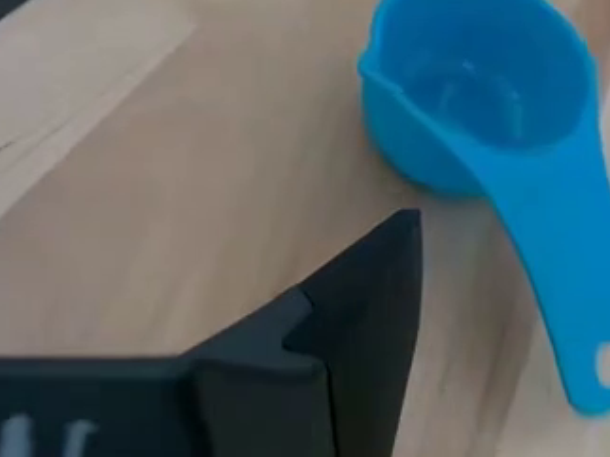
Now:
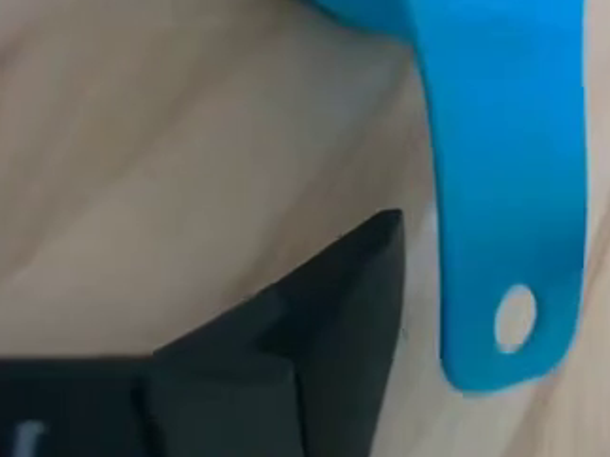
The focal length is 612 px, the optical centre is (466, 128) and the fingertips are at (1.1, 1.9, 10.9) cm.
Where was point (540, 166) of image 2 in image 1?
[596, 264]
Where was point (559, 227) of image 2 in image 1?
out of view
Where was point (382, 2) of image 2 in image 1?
[470, 189]
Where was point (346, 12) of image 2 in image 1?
[444, 188]
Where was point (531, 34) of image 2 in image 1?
[568, 184]
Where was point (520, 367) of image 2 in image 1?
out of view
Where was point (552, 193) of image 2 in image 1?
[609, 278]
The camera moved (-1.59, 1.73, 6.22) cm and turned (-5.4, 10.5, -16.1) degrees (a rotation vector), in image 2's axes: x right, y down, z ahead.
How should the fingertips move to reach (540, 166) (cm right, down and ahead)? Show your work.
Same point in image 1: (596, 264)
Lens distortion: small
With the camera's turn undone = (596, 264) rotated by (5.4, -10.5, 16.1) degrees = (449, 218)
Shift in x = 449 − 540 = -91 px
Pixels from centre = 449 − 466 = -17 px
Depth = (focal length × move right − pixels from centre × move ahead) / shift = (612 × (-1.59) − (-17) × 6.22) / (-91) = (-973.08 − (-105.74)) / (-91) = -867.34 / (-91) = 9.5 cm
Right of the camera = (x − centre x) × depth / focal length = (540 − 466) × 9.5 / 612 = 1.1 cm
Down from the camera = (y − centre y) × depth / focal length = (166 − 128) × 9.5 / 612 = 0.6 cm
Offset = (right, down, depth) − fingertips = (1.1, 0.6, 9.5) − (1.1, 1.9, 10.9) = (0.0, -1.3, -1.4) cm
Between the fingers? maybe
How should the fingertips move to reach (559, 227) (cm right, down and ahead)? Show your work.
Same point in image 1: out of view, so can't triangulate
Depth ≈ 9.7 cm
Right of the camera = (x − centre x) × depth / focal length = (559 − 466) × 9.7 / 612 = 1.5 cm
Down from the camera = (y − centre y) × depth / focal length = (227 − 128) × 9.7 / 612 = 1.6 cm
Offset = (right, down, depth) − fingertips = (1.5, 1.6, 9.7) − (1.1, 1.9, 10.9) = (0.4, -0.3, -1.2) cm
Between the fingers? yes
